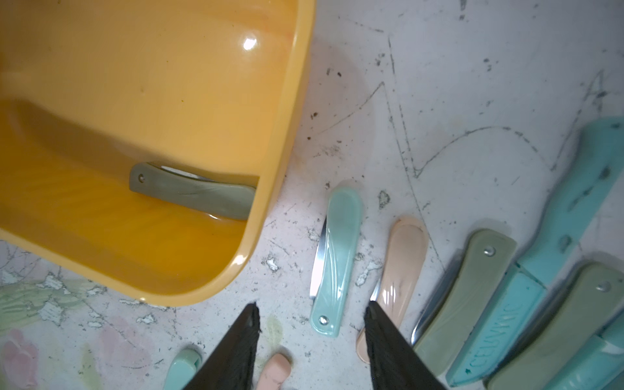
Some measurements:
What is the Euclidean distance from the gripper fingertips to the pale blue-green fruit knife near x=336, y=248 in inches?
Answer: Something like 2.0 in.
